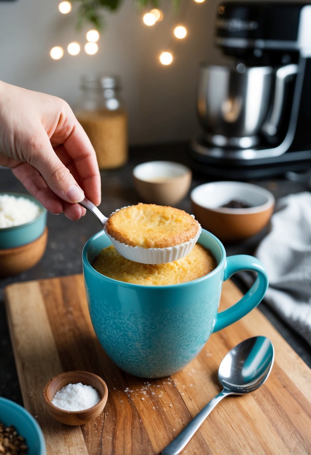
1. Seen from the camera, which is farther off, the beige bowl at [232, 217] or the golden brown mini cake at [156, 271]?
The beige bowl.
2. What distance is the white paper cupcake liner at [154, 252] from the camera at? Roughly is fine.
Around 49 cm.
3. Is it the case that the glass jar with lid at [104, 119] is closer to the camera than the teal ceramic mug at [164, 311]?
No.
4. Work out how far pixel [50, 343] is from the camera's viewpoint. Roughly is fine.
Around 58 cm.
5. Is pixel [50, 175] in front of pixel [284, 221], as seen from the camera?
Yes.
